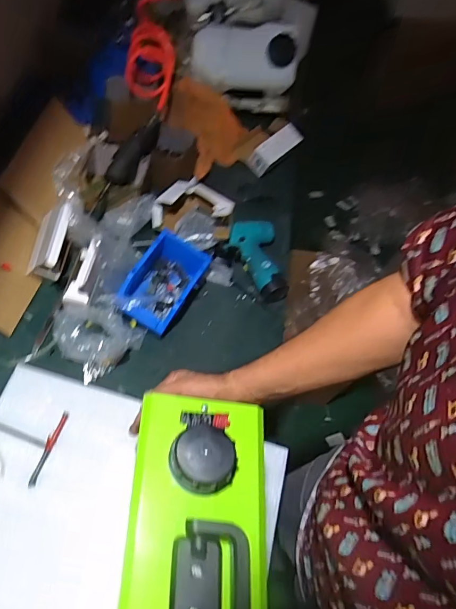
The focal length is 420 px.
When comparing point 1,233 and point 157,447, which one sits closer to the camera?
point 157,447

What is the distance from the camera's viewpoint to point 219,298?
877 mm

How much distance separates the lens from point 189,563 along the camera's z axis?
0.36 meters

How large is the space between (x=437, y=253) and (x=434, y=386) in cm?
15.0

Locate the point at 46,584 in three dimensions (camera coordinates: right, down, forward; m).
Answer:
(-0.266, 0.413, 0.529)

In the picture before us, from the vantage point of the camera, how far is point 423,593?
0.27 metres

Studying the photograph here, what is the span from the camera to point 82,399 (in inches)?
26.95

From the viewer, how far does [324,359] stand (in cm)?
49.2

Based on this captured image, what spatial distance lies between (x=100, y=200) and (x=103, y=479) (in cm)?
56.9

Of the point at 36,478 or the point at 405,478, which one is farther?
the point at 36,478

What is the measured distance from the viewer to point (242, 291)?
0.91 meters

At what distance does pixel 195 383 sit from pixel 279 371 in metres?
0.11

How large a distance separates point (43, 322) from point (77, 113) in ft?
2.08

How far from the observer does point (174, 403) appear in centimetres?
45.6

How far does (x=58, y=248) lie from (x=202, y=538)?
0.58 meters

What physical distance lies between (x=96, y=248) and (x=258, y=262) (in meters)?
0.34

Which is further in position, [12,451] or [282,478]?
[282,478]

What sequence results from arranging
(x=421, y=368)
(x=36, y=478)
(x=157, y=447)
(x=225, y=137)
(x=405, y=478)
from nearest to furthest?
(x=405, y=478) < (x=421, y=368) < (x=157, y=447) < (x=36, y=478) < (x=225, y=137)

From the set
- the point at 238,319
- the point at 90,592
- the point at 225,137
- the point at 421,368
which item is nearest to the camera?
the point at 421,368

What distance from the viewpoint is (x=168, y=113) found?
1109mm

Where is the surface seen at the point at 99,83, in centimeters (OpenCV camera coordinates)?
(-35.4, -57.4, 113.7)

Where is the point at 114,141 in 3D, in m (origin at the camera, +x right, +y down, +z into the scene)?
(-0.285, -0.386, 1.031)

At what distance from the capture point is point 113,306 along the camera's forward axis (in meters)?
0.73
